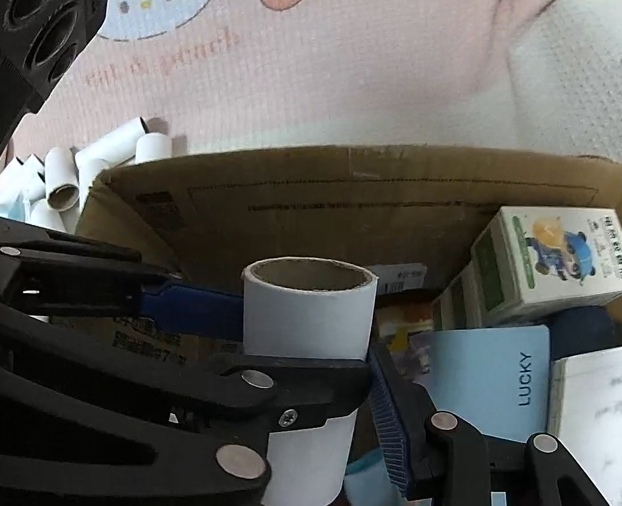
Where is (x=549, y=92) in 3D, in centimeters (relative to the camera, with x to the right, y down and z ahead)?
(18.6, -12.5, 20.9)

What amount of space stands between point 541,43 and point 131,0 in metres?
0.42

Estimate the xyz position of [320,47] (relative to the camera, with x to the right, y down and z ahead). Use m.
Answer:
(0.013, -0.243, 0.370)

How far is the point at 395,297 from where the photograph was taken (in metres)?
0.26

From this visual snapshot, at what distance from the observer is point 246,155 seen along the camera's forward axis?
0.510 feet

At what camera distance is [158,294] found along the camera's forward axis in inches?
4.20

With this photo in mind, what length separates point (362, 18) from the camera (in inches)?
13.62

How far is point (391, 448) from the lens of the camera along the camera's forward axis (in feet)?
0.27

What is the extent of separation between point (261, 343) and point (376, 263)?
138mm

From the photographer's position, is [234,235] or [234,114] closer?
[234,235]

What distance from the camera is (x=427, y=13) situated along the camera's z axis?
325 millimetres

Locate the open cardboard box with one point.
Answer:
(414, 181)

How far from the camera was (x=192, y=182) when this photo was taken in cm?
17.0

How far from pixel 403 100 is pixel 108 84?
363 millimetres

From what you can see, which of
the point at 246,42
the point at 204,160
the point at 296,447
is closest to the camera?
the point at 296,447

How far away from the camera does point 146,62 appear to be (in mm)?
358

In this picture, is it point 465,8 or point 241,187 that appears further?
point 465,8

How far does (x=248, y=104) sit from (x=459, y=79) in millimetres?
242
